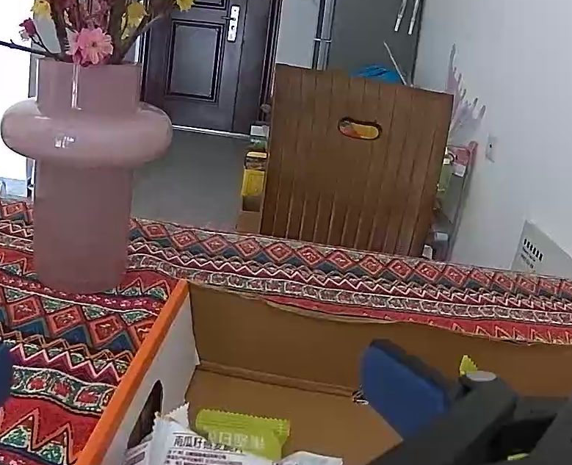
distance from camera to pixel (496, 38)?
1.86 m
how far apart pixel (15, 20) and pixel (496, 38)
2.19 m
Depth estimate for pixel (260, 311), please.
0.37 m
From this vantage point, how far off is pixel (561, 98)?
1.40 m
